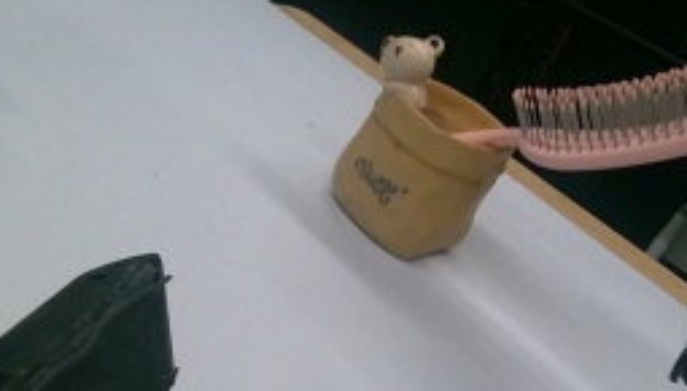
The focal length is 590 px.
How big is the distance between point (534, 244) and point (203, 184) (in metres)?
0.224

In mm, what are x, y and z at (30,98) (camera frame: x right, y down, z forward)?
(-166, -51, 327)

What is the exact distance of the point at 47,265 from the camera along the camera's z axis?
0.758ft

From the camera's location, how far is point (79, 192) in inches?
10.78

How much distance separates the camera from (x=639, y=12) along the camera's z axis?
164.2 cm

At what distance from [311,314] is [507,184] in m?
0.262

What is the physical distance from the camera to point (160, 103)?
37.3 cm

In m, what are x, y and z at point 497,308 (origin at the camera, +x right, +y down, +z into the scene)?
(0.084, 0.062, 0.312)

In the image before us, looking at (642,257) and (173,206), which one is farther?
(642,257)

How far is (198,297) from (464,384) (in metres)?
0.121

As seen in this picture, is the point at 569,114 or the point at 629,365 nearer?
the point at 569,114

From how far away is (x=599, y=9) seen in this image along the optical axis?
6.074 ft

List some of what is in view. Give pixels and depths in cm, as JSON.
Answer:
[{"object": "whole pouch", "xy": [413, 182], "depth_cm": 29.7}, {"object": "bear", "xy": [408, 63], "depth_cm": 29.7}, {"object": "brush", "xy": [672, 106], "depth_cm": 21.9}]

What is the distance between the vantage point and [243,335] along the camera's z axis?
0.234 metres

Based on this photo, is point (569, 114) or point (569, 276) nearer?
point (569, 114)

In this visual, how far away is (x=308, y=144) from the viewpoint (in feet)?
1.309

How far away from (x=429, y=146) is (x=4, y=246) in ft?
0.614

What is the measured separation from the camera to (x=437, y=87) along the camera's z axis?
1.121ft
